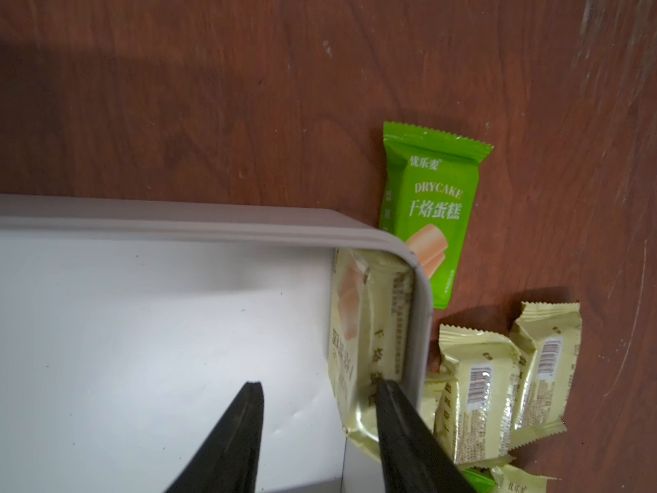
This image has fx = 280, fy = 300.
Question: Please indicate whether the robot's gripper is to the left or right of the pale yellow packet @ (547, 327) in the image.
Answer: left

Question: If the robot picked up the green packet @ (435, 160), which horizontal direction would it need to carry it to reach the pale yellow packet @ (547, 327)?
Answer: right

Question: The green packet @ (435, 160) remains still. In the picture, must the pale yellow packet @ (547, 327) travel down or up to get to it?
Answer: up

